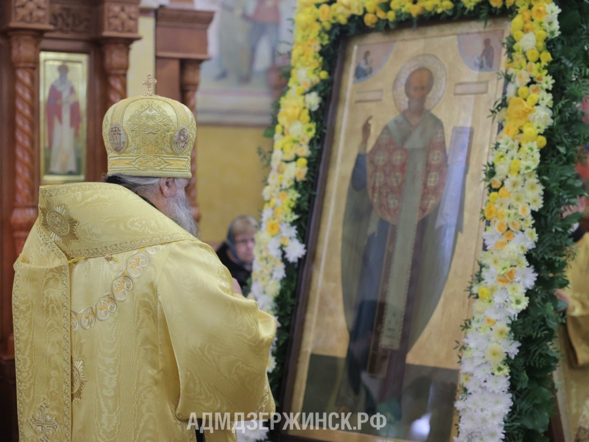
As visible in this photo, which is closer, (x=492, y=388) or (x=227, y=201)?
(x=492, y=388)

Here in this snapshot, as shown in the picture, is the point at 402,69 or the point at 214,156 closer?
the point at 402,69

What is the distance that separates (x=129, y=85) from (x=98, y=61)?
16.9 inches

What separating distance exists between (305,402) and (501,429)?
3.05ft

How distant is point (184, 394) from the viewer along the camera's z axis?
2218 millimetres

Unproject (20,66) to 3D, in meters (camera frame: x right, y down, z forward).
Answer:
(-1.50, -0.85, 4.17)

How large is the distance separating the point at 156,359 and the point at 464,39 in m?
1.99

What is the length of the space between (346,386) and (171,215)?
141 centimetres

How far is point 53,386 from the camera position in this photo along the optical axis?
245 cm

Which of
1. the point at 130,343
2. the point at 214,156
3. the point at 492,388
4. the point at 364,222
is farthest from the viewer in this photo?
the point at 214,156

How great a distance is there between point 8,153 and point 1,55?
55 centimetres

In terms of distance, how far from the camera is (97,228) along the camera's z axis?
228 cm

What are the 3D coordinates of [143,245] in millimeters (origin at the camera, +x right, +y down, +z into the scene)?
(-450, 74, 2258)

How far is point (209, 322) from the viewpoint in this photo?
7.20ft

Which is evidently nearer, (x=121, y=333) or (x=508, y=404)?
(x=121, y=333)

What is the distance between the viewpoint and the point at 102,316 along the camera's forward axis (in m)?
2.31

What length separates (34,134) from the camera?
169 inches

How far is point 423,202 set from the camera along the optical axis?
3.39m

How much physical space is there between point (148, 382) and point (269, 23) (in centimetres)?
885

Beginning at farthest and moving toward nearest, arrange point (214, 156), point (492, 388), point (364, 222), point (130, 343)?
point (214, 156), point (364, 222), point (492, 388), point (130, 343)

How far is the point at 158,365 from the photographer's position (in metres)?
2.29

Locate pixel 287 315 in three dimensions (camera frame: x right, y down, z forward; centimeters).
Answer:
(-4, 46, 368)

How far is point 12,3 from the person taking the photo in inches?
162
